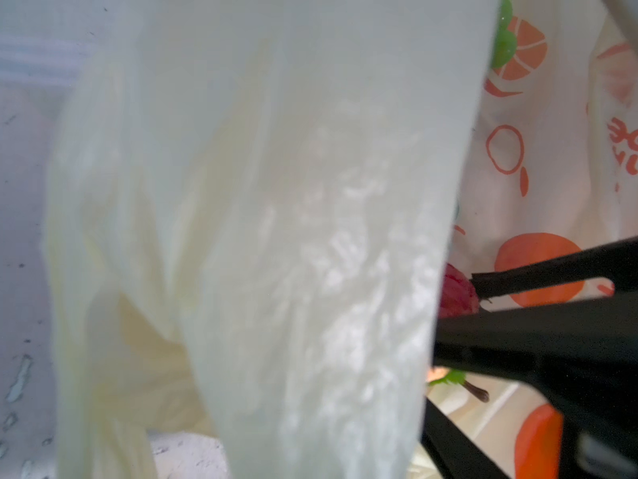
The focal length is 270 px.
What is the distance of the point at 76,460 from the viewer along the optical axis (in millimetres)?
104

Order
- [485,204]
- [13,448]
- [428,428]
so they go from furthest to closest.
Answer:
[485,204] > [13,448] > [428,428]

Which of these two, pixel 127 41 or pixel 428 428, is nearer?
pixel 428 428

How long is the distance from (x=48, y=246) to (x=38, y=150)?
36mm

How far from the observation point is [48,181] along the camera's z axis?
111mm

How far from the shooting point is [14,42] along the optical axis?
11.2cm

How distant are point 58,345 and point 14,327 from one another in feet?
0.051

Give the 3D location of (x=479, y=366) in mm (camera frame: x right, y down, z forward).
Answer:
(52, 38, 83)

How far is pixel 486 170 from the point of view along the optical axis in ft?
0.527

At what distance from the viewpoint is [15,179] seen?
0.109m

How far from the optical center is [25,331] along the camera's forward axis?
105mm

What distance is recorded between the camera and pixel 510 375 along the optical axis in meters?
0.066

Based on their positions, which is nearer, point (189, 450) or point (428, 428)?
point (428, 428)

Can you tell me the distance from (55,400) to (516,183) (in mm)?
251

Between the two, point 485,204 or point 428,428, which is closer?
point 428,428

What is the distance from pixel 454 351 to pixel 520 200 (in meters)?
0.138

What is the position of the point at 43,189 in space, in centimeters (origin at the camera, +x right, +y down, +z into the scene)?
(-10.9, -1.9, 11.0)

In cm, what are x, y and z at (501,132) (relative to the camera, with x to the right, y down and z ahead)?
(11.4, -6.2, 16.5)

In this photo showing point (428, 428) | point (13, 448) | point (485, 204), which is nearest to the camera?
point (428, 428)

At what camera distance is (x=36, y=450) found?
102 mm

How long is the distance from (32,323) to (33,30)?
0.109m

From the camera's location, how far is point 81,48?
11.8 cm
